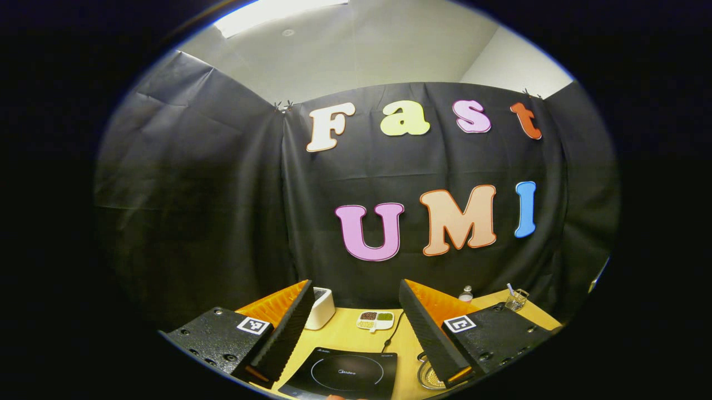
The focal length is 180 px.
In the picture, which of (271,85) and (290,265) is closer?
(290,265)

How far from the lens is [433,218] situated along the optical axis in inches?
27.59

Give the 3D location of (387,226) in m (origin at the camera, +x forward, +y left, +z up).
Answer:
(0.746, -0.140, -0.114)

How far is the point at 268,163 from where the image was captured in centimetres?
80.7

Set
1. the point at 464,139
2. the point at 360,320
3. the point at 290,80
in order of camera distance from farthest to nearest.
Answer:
1. the point at 290,80
2. the point at 464,139
3. the point at 360,320

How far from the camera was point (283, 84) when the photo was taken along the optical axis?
38.27 inches

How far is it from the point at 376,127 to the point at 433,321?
2.856 feet

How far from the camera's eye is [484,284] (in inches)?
24.81

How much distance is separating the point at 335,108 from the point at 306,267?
3.278 ft

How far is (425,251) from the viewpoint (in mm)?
701

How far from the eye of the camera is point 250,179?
0.665 m

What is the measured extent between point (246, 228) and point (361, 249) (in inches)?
19.75

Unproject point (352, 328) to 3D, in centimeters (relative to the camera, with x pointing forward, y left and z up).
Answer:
(56.4, 1.2, -58.7)

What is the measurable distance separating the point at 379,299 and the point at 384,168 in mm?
713

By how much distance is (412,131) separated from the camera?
746 mm

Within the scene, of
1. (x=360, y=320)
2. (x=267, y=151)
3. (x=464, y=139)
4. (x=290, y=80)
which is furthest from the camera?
(x=290, y=80)

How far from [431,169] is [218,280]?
3.179 ft

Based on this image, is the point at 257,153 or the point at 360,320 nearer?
the point at 360,320

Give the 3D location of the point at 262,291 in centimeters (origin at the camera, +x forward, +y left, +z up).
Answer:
(58.5, 38.7, -42.4)

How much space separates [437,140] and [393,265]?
0.677 metres

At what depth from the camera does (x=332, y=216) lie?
828 millimetres

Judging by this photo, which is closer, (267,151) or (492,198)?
(492,198)

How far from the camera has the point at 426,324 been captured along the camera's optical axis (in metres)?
0.077
